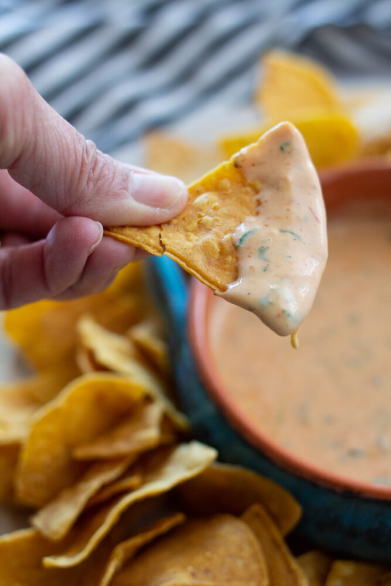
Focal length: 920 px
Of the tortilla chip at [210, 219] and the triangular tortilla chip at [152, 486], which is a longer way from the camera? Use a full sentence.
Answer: Checking the tortilla chip at [210, 219] against the triangular tortilla chip at [152, 486], the farther from the camera turns out to be the triangular tortilla chip.
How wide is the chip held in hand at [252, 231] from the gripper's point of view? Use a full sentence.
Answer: The span of the chip held in hand at [252, 231] from edge to edge is 4.5 centimeters.
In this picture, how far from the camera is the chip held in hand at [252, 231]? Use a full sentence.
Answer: The camera's distance to the chip held in hand at [252, 231] comes out to 22.8 centimeters.
